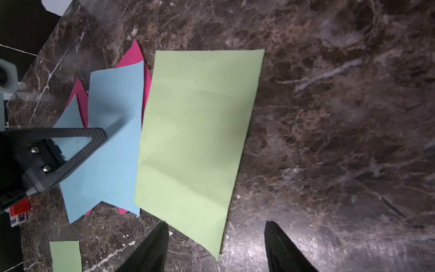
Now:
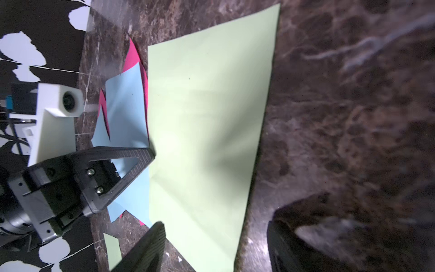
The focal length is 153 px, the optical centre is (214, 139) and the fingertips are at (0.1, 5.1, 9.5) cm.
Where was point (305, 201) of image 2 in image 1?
[275, 162]
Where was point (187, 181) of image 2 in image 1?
[185, 160]
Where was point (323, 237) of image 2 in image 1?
[284, 181]
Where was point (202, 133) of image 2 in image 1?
[203, 121]
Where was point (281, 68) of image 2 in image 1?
[264, 85]
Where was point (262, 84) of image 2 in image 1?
[251, 93]
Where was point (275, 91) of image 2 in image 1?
[260, 98]
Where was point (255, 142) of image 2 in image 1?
[245, 128]
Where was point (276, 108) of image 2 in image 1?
[260, 107]
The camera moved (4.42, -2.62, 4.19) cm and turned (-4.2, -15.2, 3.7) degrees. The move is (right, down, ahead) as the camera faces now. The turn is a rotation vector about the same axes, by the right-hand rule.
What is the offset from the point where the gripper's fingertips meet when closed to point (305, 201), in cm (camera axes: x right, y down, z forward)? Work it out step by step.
In image 1: (275, 162)
Lens distortion: small
Without the rotation = (275, 162) rotated by (4.2, 15.2, -3.7) degrees = (330, 147)
Disparity in y = 147 - 201 = -54 px
Pixels from centre = 147 - 139 = 8 px
Depth = (focal length · move down - pixels from centre · move ahead) / disparity = (153 · (-2.62) - 8 · 4.19) / (-54) = (-400.86 - 33.52) / (-54) = -434.38 / (-54) = 8.0 cm
Right of the camera ≈ 4.8 cm
Down from the camera ≈ 3.1 cm
From the fingertips = (right, down, depth) - fingertips = (4.8, 3.1, 8.0) - (0.1, 5.1, 9.5) = (4.7, -2.0, -1.5) cm
Is that point where the fingertips would close? no
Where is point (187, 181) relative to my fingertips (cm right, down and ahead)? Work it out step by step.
In image 1: (185, 160)
Lens distortion: small
Without the rotation = (185, 160) rotated by (4.2, 15.2, -3.7) degrees = (227, 149)
Disparity in x = 227 - 187 = 40 px
Pixels from centre = 227 - 214 = 13 px
Depth = (focal length · move right - pixels from centre · move ahead) / disparity = (153 · 4.42 - 13 · 4.19) / 40 = (676.26 - 54.47) / 40 = 621.79 / 40 = 15.5 cm
Right of the camera ≈ -2.8 cm
Down from the camera ≈ 4.0 cm
From the fingertips = (right, down, depth) - fingertips = (-2.8, 4.0, 15.5) - (0.1, 5.1, 9.5) = (-2.9, -1.1, 6.0) cm
Is that point where the fingertips would close? no
